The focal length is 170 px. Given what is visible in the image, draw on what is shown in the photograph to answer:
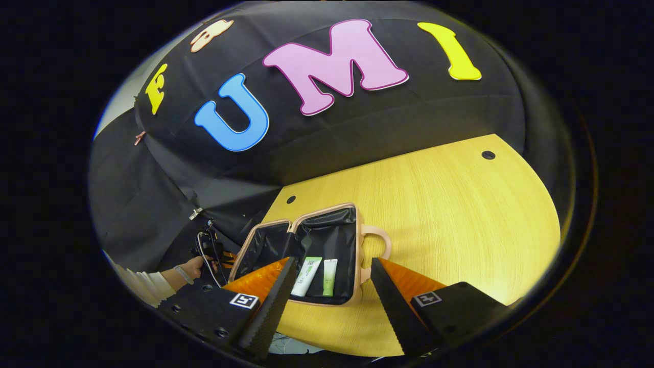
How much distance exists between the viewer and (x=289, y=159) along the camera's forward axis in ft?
2.137

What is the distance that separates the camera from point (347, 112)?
1.517 feet

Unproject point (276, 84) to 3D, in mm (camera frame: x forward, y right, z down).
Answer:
(394, -165, -375)

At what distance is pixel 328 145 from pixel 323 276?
49.0 cm

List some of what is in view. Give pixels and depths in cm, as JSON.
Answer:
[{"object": "yellow table", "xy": [460, 205], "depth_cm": 33.2}, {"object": "pink suitcase", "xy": [328, 213], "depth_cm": 50.0}]

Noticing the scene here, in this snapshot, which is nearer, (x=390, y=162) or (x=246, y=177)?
(x=390, y=162)

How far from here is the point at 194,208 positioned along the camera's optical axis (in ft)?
2.222

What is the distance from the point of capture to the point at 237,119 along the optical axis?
0.485m

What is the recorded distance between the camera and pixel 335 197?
623 mm

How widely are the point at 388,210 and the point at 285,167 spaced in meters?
0.470

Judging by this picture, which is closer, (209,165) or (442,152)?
(442,152)

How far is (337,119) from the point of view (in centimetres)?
48.7

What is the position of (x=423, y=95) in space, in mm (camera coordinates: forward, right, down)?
(363, 296, -328)

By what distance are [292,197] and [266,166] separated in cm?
21.0

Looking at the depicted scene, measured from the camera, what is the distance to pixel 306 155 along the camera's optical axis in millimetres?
626

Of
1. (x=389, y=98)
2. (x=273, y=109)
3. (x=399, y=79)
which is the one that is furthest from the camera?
(x=273, y=109)

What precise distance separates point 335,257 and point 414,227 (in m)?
0.228

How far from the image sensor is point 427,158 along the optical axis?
52.2cm
